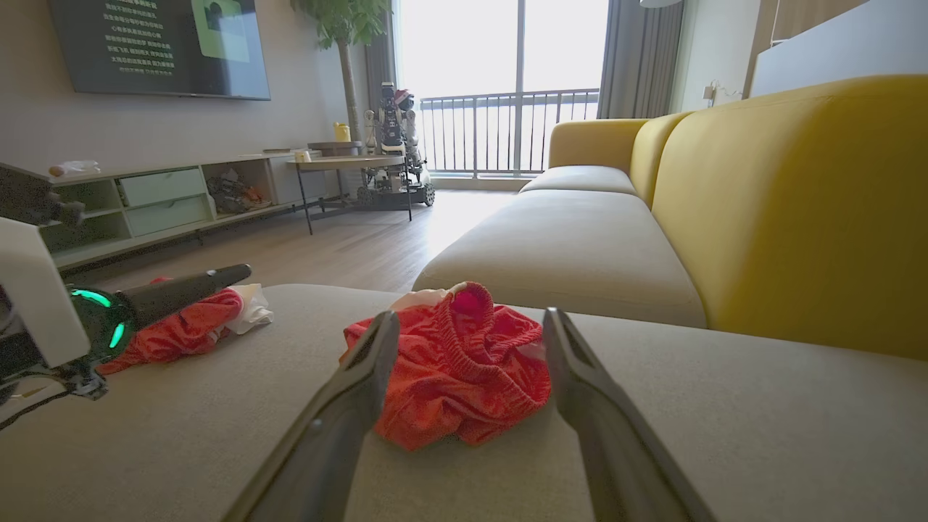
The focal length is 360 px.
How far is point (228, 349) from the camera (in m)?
0.42
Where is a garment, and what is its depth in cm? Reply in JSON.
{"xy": [464, 370], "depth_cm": 25.7}
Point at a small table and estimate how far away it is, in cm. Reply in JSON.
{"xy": [348, 164], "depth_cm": 237.8}
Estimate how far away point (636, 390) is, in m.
0.32
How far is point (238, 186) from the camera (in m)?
2.50
